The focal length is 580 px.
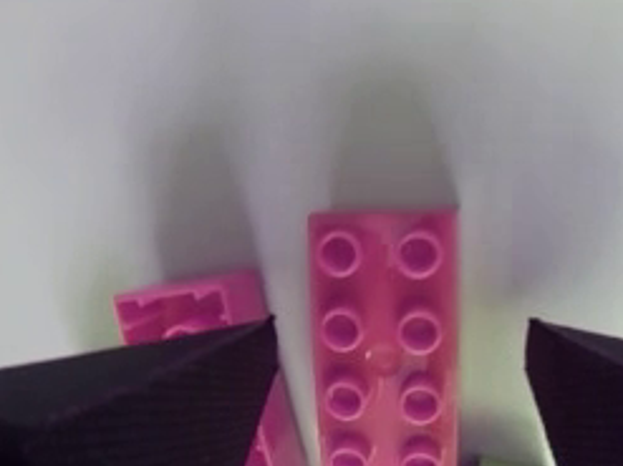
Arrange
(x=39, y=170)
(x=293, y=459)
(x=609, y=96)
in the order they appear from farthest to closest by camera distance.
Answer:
(x=39, y=170) → (x=293, y=459) → (x=609, y=96)

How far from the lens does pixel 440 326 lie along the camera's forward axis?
0.368 ft

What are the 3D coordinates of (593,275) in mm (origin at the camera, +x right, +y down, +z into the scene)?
(65, 11, 122)

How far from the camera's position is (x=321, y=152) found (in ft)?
0.451

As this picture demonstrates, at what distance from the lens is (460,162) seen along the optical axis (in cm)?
12.8

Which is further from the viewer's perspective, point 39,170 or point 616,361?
point 39,170

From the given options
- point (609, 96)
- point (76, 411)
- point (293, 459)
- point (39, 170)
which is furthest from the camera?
point (39, 170)

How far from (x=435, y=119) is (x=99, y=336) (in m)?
0.115

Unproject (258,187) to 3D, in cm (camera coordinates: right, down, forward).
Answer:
(-1.3, -1.1, 14.3)

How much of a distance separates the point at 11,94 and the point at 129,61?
0.050 m

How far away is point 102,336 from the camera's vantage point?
16.4 centimetres

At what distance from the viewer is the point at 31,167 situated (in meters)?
0.165

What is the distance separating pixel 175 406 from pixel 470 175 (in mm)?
83

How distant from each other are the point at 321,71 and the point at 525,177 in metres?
0.055

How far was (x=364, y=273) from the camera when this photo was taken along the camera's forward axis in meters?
0.118

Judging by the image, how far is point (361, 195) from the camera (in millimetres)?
136

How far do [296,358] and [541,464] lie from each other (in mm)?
69

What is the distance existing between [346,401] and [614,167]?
81mm

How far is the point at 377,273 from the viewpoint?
0.117m

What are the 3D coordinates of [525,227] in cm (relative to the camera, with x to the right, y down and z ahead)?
(4.9, -0.1, 12.6)

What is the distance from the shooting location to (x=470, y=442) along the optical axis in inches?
5.33
